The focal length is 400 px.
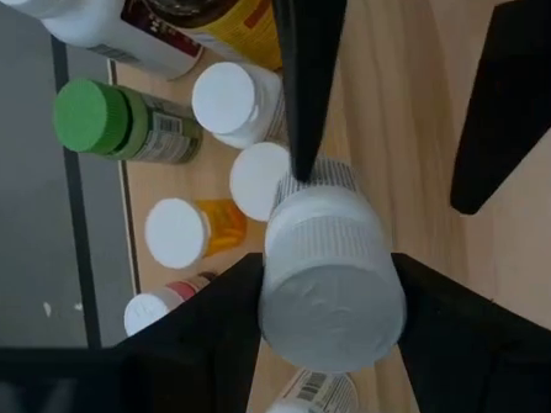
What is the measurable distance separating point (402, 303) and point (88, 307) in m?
1.73

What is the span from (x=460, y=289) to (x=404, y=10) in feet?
0.92

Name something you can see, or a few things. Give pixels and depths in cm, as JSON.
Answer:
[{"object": "white cap", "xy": [329, 294], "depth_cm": 8.5}, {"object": "green-capped bottle", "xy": [121, 118], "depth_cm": 24.5}]

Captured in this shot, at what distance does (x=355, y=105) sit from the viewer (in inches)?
12.45

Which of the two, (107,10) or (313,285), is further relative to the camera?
(107,10)

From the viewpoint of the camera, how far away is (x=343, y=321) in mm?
87

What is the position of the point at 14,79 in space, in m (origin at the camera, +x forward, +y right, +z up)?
(1.700, -1.085, 0.529)

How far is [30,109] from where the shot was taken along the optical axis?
5.484ft

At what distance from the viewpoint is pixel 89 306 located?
5.218ft

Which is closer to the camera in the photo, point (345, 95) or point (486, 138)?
point (486, 138)

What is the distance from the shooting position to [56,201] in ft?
5.37

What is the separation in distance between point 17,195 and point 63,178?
0.27 meters

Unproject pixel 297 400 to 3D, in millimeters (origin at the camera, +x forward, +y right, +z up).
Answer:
(237, 14, -115)

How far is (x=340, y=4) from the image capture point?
0.309ft

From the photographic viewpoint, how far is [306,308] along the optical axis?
0.283 feet

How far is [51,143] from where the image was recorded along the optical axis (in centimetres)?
163.5

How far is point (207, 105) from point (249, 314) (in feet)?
0.53

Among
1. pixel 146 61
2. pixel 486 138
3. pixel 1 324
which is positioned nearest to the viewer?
pixel 486 138
